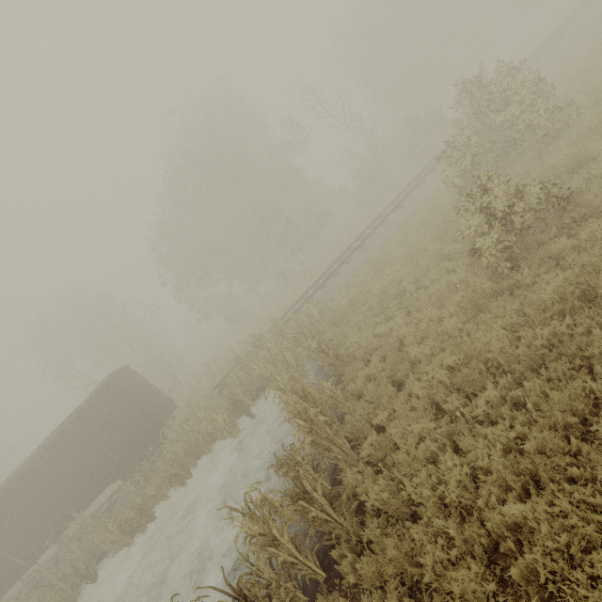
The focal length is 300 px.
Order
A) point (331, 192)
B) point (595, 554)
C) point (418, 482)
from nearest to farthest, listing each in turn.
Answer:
point (595, 554), point (418, 482), point (331, 192)

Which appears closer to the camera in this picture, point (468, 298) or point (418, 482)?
point (418, 482)

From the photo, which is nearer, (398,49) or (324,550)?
(324,550)

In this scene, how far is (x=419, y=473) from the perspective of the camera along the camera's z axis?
4906mm

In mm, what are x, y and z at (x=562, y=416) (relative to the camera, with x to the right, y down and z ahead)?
(3628, 1602, 4184)

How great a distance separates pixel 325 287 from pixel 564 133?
36.2 feet

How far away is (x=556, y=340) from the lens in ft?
16.2

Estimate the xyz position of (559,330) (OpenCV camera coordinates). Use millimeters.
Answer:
(4252, 488, 4957)

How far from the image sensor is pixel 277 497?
8.05 m

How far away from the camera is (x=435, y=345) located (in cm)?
691

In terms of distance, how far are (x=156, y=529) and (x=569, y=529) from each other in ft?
48.0

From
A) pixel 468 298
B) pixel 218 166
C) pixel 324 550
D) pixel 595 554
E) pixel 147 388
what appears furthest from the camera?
pixel 218 166

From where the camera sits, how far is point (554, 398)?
4.12m

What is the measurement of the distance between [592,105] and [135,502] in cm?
2283

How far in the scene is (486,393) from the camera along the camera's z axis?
4957mm

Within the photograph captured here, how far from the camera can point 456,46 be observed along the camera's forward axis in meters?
28.7

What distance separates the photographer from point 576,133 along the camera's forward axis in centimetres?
938

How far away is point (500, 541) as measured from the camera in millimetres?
3879

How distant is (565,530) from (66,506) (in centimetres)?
2042

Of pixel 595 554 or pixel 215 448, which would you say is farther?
pixel 215 448

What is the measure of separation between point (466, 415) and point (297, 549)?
3.77 meters
